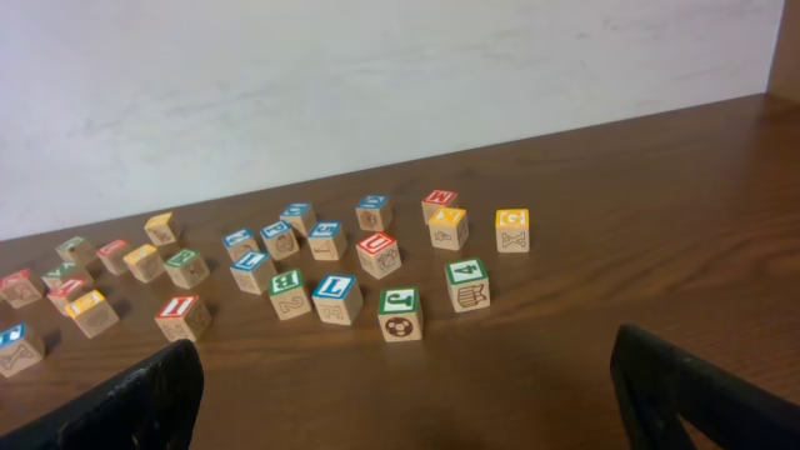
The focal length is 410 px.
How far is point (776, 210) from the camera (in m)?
0.371
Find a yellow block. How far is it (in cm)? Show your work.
Pixel: (513, 218)
Edge pixels: (496, 218), (529, 218)
Span in pixels = 529 - 496 = 33 px
True span ≈ 3.0 cm
Depth = focal length · true span / span in pixels = 410 · 3.0 / 33 = 37.3 cm
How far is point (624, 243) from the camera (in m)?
0.371
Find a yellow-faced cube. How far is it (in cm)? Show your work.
Pixel: (448, 225)
Edge pixels: (448, 208), (448, 249)
Span in pixels = 249 - 208 = 41 px
True span ≈ 4.2 cm
Depth = focal length · true span / span in pixels = 410 · 4.2 / 41 = 42.0 cm
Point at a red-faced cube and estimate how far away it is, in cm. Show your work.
Pixel: (379, 251)
Edge pixels: (371, 237), (389, 273)
Span in pixels = √((389 - 371)² + (273 - 237)²) = 40 px
True span ≈ 3.9 cm
Depth = focal length · true span / span in pixels = 410 · 3.9 / 40 = 40.0 cm
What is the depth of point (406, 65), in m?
0.557
